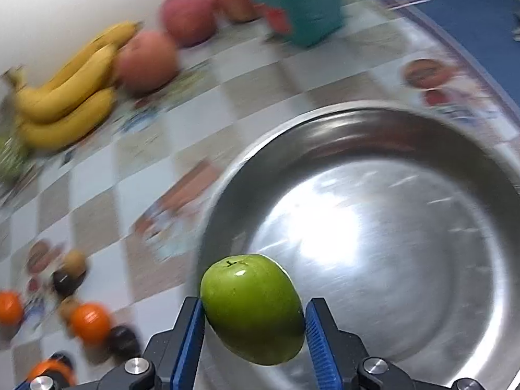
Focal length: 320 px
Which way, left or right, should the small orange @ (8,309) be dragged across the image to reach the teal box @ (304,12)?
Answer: right
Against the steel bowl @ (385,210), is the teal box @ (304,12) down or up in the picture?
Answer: up
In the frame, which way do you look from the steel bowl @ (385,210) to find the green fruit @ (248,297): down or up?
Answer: down
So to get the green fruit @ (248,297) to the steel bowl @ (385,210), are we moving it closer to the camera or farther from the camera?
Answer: farther
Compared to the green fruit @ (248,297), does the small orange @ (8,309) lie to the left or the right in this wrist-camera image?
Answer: left
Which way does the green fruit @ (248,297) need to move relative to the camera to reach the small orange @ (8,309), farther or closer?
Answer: farther
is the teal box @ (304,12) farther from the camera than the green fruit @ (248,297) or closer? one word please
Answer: farther
